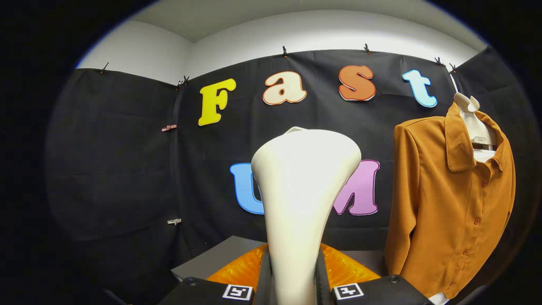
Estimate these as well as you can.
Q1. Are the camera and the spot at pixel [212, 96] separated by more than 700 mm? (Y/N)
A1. Y

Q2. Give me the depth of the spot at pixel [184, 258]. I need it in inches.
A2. 38.7 in

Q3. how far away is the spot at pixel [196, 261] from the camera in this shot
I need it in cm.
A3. 37.3 cm

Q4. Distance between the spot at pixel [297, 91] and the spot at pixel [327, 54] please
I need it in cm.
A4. 33.5 cm

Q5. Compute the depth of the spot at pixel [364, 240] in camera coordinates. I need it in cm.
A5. 63.7 cm

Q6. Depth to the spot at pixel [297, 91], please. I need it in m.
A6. 0.834 m

